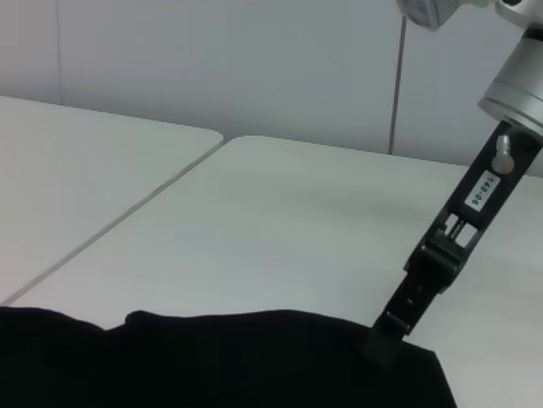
distance from the spot at column 177, row 349 to the spot at column 167, row 177 in cm?
Answer:
I get 30.3 cm.
Camera distance of the spot at column 263, row 399 in cm?
Answer:
42.3 cm from the camera.
Please tell me the depth of the shirt at column 166, row 403 as seen from the camera. Answer in cm.
Answer:
Roughly 41.6 cm from the viewpoint.
Need the closer of the spot at column 401, row 67 and the spot at column 468, row 378 to the camera.
Answer:
The spot at column 468, row 378 sits closer.
